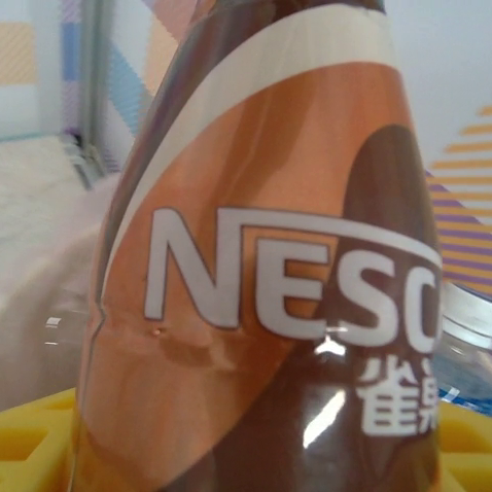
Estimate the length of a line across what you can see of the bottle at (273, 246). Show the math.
Physical size ≈ 5.6 cm
Opposite edges: (98, 245), (437, 248)
Size in pixels = √((437 − 98)² + (248 − 245)²) = 339 px
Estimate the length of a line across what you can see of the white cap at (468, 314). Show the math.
Physical size ≈ 2.4 cm
Opposite edges: (458, 338), (478, 293)
Size in pixels = √((478 − 458)² + (338 − 293)²) = 49 px
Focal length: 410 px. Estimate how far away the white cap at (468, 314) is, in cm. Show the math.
Depth = focal length × physical size ÷ size in pixels = 410 × 2.4 ÷ 49 = 20.1 cm
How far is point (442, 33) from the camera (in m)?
0.212
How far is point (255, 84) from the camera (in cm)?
6.3
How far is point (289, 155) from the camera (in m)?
0.059
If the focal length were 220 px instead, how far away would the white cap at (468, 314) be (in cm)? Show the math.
Depth = focal length × physical size ÷ size in pixels = 220 × 2.4 ÷ 49 = 10.8 cm
